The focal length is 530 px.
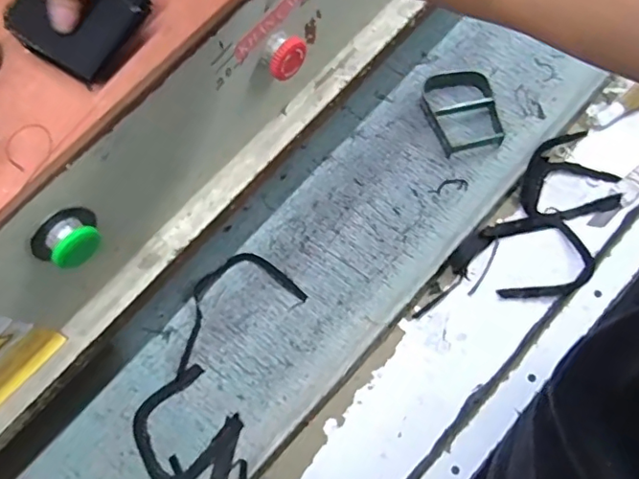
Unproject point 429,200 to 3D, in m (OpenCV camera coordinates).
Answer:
(0.131, -0.046, 0.636)

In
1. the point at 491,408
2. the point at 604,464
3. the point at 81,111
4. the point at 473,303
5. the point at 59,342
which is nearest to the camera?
the point at 604,464

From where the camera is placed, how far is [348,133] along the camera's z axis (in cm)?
67.5

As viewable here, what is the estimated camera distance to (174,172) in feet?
1.767

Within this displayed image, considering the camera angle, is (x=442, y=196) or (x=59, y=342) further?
(x=442, y=196)

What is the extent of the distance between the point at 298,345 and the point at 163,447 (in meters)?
0.185

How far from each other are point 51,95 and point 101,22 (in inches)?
2.76

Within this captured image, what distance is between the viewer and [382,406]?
0.603m

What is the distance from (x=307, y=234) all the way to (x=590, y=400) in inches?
14.75

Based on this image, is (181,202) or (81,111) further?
(181,202)

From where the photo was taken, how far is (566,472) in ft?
0.999

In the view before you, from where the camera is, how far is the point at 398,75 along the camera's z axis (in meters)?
0.694

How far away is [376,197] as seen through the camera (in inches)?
25.36

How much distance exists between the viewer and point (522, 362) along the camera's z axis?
0.582m

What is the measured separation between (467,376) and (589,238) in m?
0.218

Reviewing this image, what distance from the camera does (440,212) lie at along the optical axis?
0.630 metres

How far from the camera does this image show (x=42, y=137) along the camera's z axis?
0.404 metres

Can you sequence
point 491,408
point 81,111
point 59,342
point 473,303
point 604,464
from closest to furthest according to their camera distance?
point 604,464 → point 81,111 → point 59,342 → point 491,408 → point 473,303

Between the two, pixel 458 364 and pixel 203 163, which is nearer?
pixel 203 163

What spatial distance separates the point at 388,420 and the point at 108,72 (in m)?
0.452

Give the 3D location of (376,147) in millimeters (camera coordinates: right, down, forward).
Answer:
(72, -115, 665)

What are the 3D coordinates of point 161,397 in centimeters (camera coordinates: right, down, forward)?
(-17.9, 17.8, 60.0)

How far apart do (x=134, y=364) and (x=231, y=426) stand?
13.7cm
